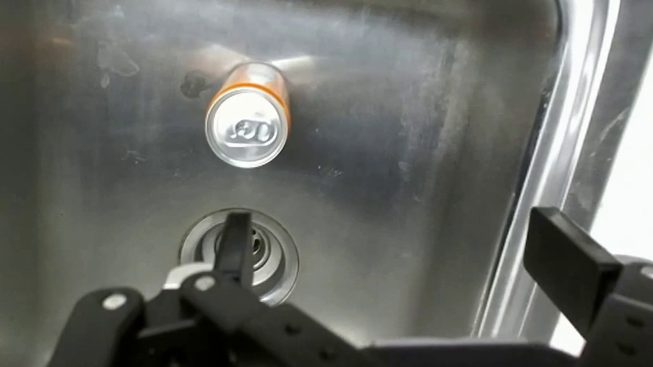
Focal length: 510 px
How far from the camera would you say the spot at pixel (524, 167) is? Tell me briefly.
The spot at pixel (524, 167) sits 343 millimeters from the camera.
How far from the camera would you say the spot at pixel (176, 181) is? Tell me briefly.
The spot at pixel (176, 181) sits 437 millimeters from the camera.
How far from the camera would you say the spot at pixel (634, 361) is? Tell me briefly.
The spot at pixel (634, 361) sits 88 millimeters from the camera.
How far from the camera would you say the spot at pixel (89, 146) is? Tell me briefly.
The spot at pixel (89, 146) sits 415 millimeters from the camera.
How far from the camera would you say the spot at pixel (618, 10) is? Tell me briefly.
The spot at pixel (618, 10) sits 299 millimeters from the camera.
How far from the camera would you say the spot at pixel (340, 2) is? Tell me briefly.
The spot at pixel (340, 2) sits 392 millimeters from the camera.
